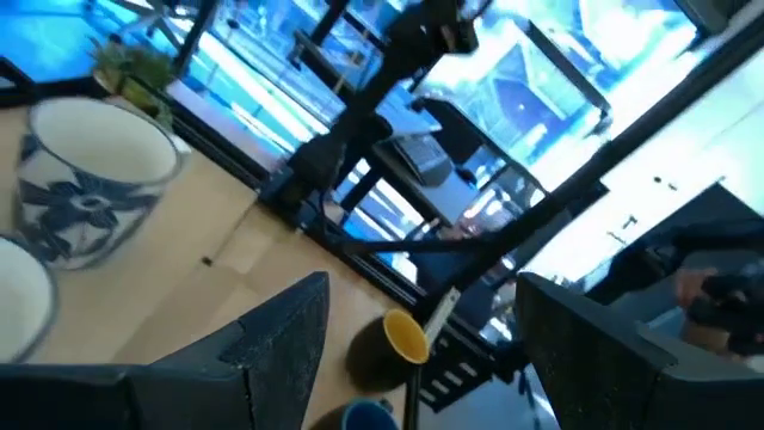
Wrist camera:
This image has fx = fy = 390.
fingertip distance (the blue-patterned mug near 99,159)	25.1 centimetres
